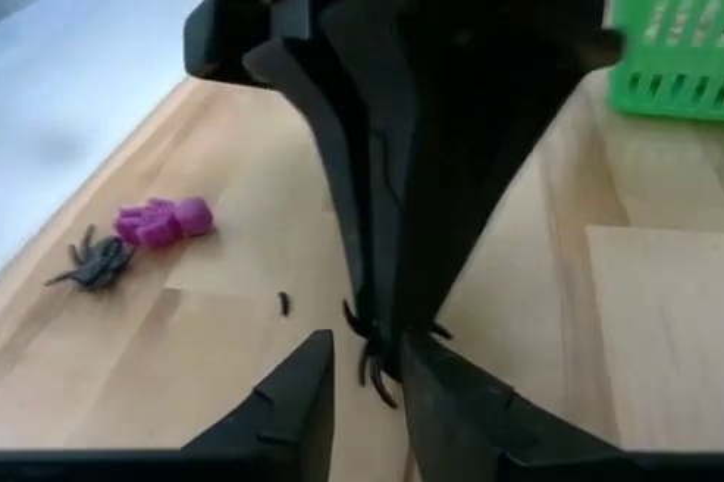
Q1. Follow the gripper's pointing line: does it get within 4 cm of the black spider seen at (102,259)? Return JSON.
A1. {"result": false}

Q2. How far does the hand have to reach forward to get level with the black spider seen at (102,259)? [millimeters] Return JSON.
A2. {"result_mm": 58}

